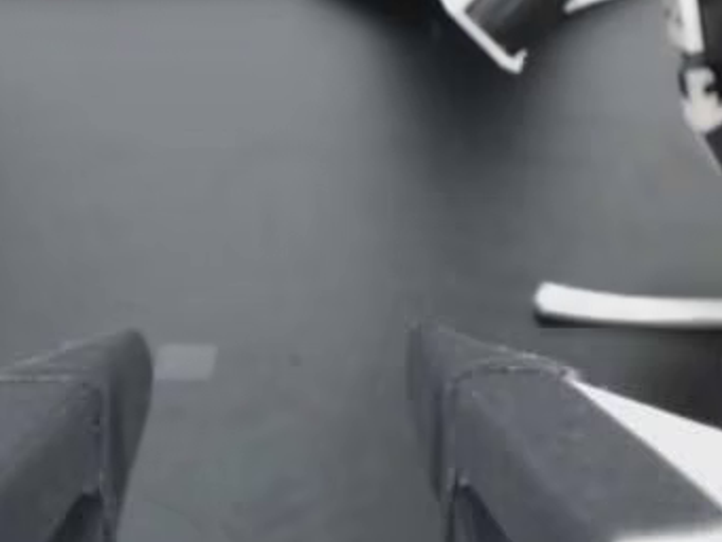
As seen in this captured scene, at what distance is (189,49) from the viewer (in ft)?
2.258

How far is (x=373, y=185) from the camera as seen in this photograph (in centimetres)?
60.0

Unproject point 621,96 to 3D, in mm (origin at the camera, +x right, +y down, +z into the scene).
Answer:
(122, -82, 644)

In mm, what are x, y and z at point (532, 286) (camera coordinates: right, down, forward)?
(69, 6, 547)

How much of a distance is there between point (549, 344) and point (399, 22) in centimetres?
24.3

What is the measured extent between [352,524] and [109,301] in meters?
0.153

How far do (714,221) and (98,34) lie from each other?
0.329 m

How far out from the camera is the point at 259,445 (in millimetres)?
489

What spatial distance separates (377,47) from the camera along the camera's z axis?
0.683 m

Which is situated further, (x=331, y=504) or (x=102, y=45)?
(x=102, y=45)

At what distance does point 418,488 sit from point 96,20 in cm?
35.6

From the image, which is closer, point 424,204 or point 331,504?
point 331,504

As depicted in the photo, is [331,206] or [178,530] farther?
[331,206]

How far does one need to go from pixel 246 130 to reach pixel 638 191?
0.596ft

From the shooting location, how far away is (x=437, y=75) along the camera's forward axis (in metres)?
0.662

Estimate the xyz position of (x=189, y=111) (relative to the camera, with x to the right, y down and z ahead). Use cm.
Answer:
(-8.2, -7.7, 64.8)

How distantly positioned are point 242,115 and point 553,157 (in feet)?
0.486

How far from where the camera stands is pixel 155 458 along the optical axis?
0.486m

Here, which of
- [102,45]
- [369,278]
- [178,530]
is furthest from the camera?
[102,45]

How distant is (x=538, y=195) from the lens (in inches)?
23.23

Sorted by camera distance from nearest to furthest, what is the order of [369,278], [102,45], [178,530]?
[178,530]
[369,278]
[102,45]

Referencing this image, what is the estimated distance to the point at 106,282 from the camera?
1.830 ft

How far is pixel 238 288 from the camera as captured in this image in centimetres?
55.3
